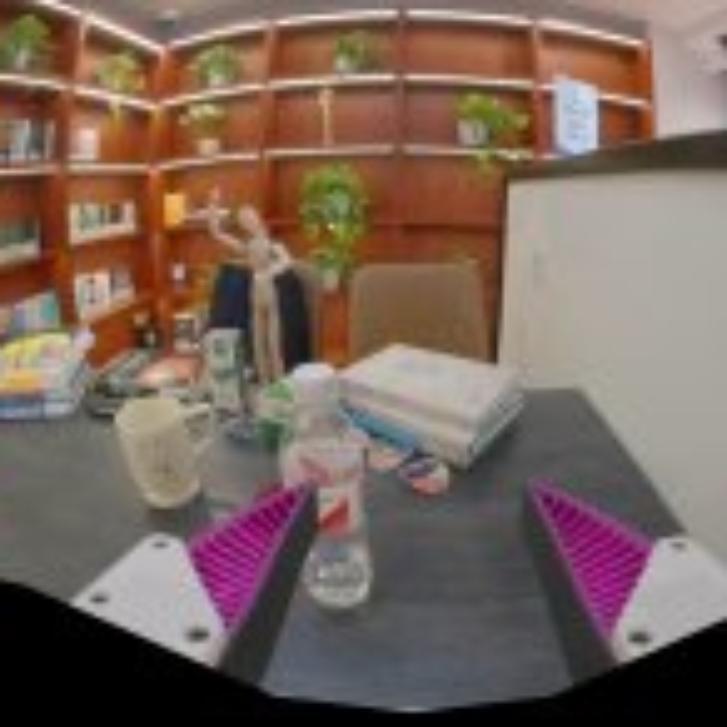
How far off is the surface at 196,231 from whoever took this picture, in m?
Looking through the camera, the surface at 196,231 is about 2.700 m away.

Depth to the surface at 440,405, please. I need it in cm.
The depth of the surface at 440,405 is 56.0 cm.

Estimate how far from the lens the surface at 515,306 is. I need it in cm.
The z-distance from the camera to the surface at 515,306 is 130.7 cm.

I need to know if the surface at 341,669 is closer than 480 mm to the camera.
yes

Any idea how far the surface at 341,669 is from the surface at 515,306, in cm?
A string stretched from the surface at 341,669 to the surface at 515,306 would measure 121.5 cm.

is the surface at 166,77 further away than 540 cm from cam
no

